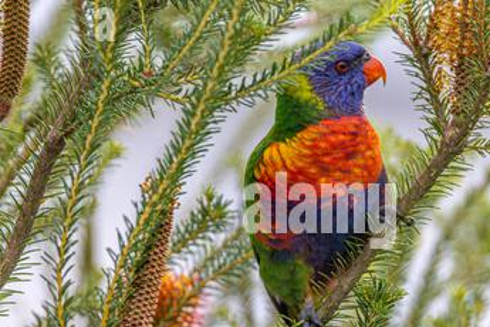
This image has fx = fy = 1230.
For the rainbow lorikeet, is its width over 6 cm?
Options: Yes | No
Yes
